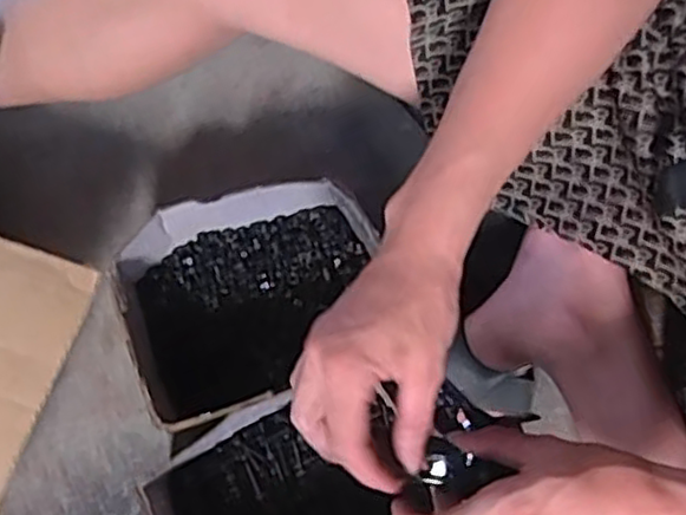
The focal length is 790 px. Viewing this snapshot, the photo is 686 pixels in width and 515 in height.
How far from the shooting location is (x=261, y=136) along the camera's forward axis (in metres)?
0.742

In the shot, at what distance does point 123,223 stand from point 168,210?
112mm

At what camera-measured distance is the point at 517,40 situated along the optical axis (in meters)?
0.413

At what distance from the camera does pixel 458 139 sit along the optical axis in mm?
429

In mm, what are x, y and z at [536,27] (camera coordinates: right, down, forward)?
(101, -120, 410)

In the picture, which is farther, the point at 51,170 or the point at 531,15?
the point at 51,170

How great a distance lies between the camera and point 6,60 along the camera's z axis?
0.627 m

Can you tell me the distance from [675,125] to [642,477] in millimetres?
207

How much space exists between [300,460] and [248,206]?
0.700 feet

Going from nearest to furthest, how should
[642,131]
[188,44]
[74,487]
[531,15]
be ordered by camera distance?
[531,15] < [642,131] < [188,44] < [74,487]

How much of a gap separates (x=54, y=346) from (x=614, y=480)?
1.249ft

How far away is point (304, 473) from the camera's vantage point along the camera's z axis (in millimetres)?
652

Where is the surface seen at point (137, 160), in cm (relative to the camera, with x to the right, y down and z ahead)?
(-18.9, -9.0, 73.6)

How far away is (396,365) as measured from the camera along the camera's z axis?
0.427 m

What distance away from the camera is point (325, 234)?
0.682 m

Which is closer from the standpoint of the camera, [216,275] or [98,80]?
[98,80]

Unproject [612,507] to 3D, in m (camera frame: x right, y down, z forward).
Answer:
(0.140, 0.130, 0.407)

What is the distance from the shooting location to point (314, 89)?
2.446 feet

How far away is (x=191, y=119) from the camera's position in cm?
74.6

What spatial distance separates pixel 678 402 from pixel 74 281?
42.4cm

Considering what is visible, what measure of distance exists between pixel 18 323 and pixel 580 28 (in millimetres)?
423

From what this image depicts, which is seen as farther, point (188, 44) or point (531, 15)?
point (188, 44)

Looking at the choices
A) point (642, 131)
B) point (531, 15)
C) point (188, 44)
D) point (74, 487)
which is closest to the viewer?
point (531, 15)
